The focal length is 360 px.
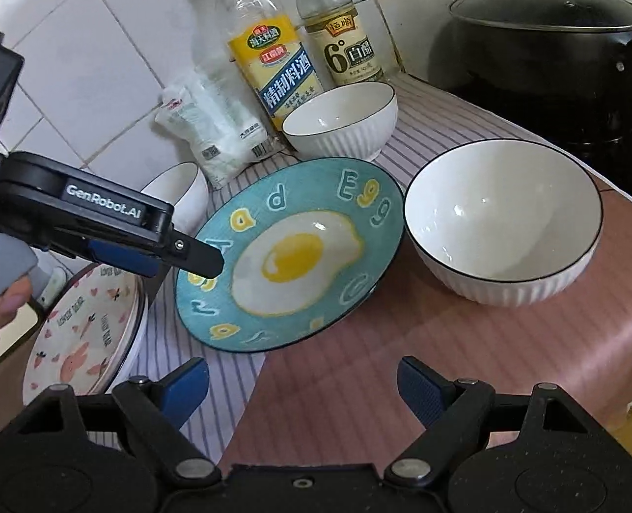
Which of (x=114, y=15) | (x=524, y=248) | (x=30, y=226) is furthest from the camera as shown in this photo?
(x=114, y=15)

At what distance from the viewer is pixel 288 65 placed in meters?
0.362

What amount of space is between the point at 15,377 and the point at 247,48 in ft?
1.800

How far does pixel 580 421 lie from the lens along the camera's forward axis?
0.206 feet

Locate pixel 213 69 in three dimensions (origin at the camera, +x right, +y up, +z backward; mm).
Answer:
(-123, 233, -396)

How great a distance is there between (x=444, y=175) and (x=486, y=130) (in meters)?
0.148

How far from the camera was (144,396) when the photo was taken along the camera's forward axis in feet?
0.254

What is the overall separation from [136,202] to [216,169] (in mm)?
300

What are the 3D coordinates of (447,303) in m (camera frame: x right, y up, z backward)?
(0.081, -0.028, -0.213)

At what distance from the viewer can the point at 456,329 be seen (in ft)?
0.652

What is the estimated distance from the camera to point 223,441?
0.675 ft

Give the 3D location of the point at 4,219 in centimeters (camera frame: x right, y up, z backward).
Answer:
(-13.1, 1.9, -11.1)

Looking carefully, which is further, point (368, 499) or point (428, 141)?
point (428, 141)

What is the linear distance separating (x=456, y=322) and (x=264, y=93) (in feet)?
1.039

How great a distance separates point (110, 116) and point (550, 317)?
0.497 m

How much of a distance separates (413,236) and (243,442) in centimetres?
15.7

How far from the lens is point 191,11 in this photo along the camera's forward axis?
34.5cm

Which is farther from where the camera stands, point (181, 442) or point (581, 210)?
point (581, 210)

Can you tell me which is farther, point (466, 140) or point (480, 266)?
point (466, 140)

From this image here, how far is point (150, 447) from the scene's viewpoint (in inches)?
2.28

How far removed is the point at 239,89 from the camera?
1.344ft

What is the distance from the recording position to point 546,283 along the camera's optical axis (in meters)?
0.140

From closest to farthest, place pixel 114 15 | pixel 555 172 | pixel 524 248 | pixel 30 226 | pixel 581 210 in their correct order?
pixel 30 226 → pixel 581 210 → pixel 555 172 → pixel 524 248 → pixel 114 15
